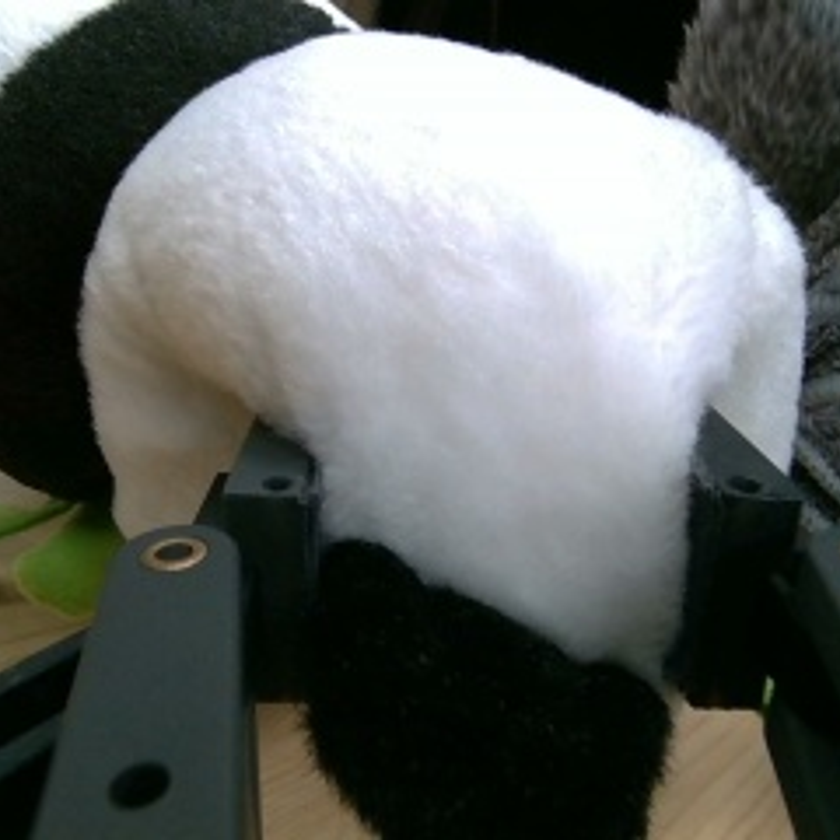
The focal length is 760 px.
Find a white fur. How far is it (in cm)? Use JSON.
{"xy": [442, 260], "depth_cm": 7.8}
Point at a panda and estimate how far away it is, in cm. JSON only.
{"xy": [215, 215], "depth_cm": 8.2}
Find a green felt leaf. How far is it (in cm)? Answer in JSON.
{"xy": [61, 568], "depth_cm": 17.3}
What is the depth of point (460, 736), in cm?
7.2
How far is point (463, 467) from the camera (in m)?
0.080
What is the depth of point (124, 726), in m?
0.052
